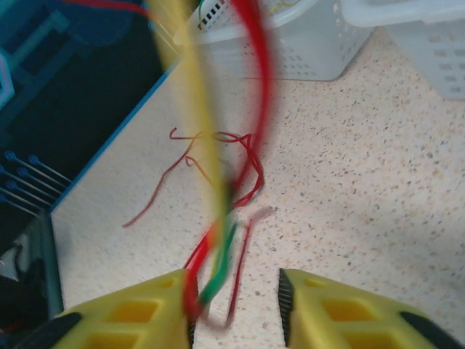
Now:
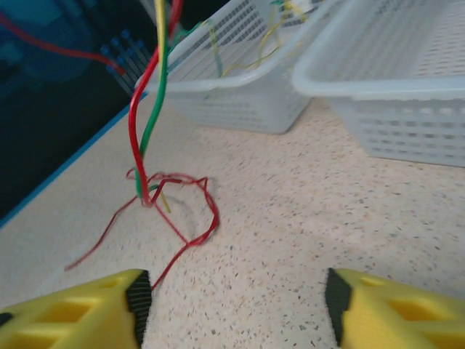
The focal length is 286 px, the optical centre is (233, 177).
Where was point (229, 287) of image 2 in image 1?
[274, 249]
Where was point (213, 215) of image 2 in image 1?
[257, 174]
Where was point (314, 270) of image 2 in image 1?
[368, 234]
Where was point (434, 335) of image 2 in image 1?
on the gripper
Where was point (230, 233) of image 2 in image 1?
[275, 193]
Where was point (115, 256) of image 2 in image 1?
[165, 215]
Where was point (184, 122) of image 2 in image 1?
[227, 76]
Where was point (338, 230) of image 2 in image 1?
[398, 189]
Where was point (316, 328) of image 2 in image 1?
hidden
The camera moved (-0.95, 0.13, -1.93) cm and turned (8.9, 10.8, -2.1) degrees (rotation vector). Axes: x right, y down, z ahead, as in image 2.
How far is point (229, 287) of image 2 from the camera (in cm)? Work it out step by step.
In image 1: (274, 249)
Lens distortion: small
Without the rotation = (274, 249) rotated by (-8.9, -10.8, 2.1) degrees = (217, 298)
Parallax in x = 217 - 229 = -12 px
Pixels from centre = 217 - 233 = -16 px
Depth = (focal length * move right - pixels from centre * move ahead) / parallax = (286 * (-0.95) - (-16) * (-1.93)) / (-12) = (-271.7 - 30.88) / (-12) = -302.58 / (-12) = 25.2 cm
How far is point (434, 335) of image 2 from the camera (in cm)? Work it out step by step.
In image 1: it moves with the camera, so can't triangulate
Depth by eye ~ 5.7 cm
